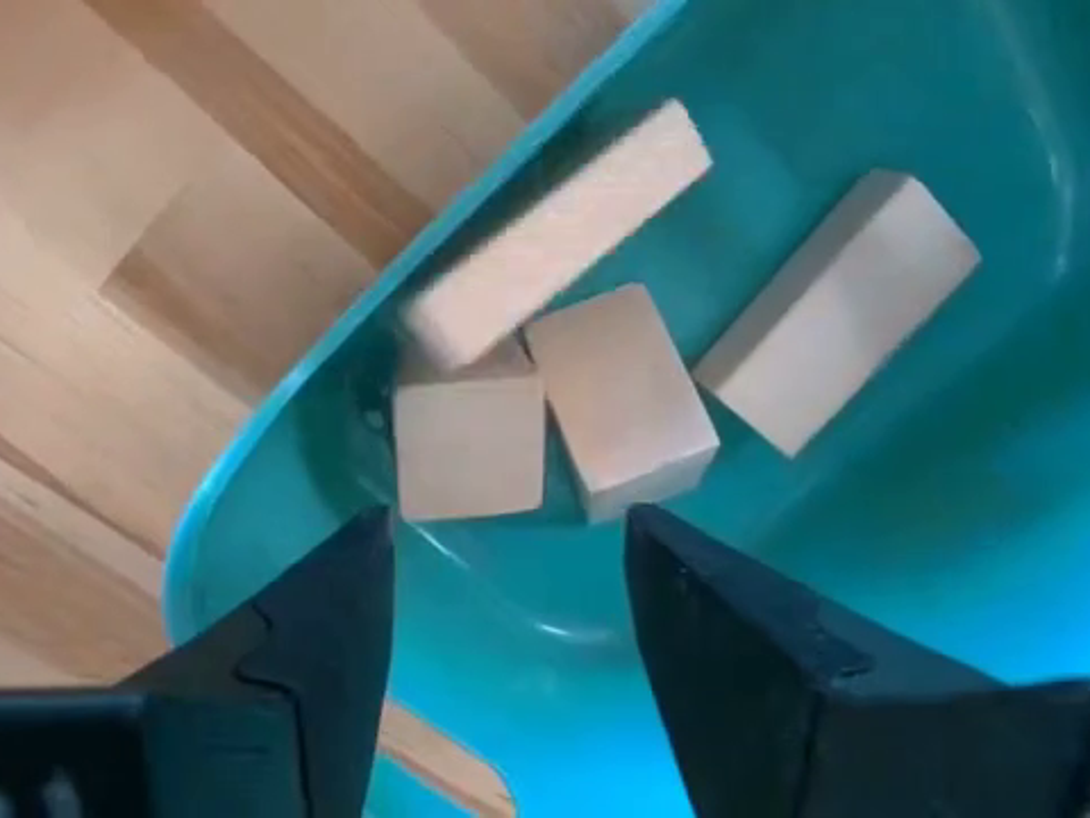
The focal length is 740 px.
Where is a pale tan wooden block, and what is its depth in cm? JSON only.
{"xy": [639, 430], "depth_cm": 15.6}
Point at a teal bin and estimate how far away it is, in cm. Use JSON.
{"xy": [961, 512], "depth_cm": 16.8}
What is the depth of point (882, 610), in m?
0.168
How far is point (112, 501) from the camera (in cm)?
17.7
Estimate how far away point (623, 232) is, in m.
0.131
